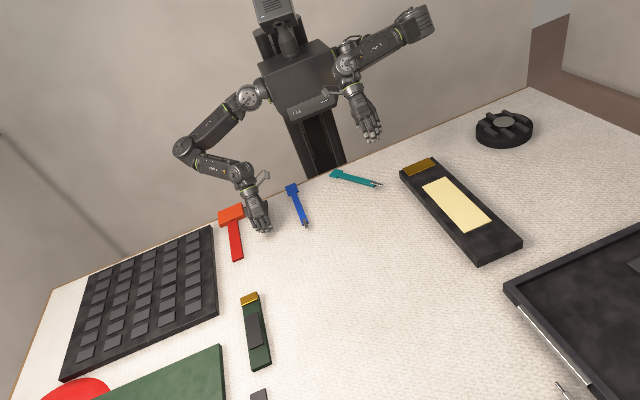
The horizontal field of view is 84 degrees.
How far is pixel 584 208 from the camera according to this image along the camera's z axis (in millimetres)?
952

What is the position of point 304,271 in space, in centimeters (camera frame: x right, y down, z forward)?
(-4.6, 21.4, 106.7)

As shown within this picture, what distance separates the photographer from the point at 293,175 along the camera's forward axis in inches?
100.44

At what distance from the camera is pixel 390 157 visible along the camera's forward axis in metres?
1.353

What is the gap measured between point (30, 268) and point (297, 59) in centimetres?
159.8

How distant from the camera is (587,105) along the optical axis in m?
2.359

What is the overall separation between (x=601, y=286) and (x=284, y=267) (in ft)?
2.600

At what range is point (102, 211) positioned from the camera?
229.5 cm

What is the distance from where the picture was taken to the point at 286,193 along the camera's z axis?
137.4 cm

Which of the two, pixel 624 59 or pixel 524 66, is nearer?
pixel 624 59

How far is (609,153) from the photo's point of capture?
1.065 meters

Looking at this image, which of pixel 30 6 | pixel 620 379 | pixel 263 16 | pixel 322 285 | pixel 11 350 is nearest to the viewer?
pixel 620 379

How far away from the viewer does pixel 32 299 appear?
5.380 feet

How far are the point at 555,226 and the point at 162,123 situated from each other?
1.987 m

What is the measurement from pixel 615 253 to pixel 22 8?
2.392 metres

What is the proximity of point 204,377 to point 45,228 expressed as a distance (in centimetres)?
158.4

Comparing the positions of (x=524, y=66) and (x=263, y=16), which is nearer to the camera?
(x=263, y=16)

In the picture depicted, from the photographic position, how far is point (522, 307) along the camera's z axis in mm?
776

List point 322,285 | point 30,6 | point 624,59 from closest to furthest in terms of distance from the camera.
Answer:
point 322,285 → point 30,6 → point 624,59

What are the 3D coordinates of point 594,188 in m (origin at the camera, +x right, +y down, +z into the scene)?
(0.762, -0.032, 0.989)

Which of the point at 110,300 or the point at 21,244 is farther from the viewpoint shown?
the point at 21,244

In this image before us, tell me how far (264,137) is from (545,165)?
1639 mm

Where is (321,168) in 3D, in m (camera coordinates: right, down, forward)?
(0.008, -0.159, 1.801)
